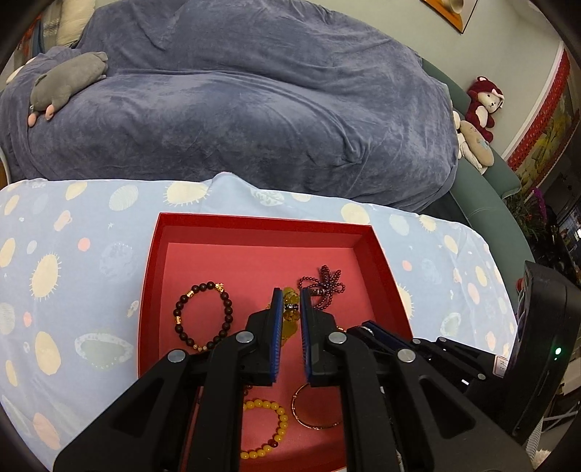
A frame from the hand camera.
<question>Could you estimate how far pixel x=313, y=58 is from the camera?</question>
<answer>77.5 cm</answer>
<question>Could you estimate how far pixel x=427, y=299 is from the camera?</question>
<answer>28.0 cm</answer>
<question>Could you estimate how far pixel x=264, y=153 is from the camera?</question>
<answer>67.1 cm</answer>
